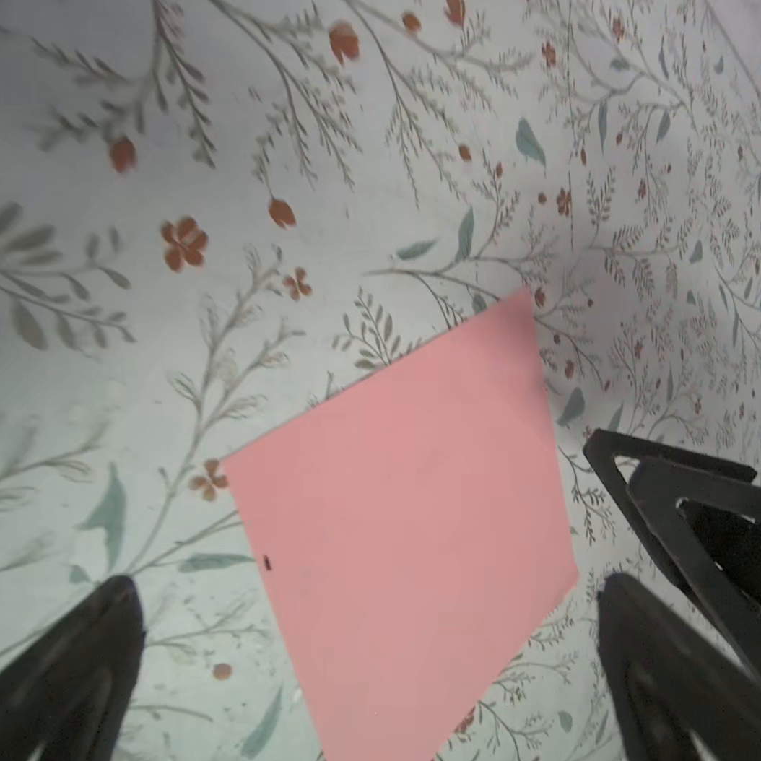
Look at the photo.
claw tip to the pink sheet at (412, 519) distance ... 15 cm.
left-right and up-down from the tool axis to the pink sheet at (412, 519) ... 2 cm to the right, 10 cm down.
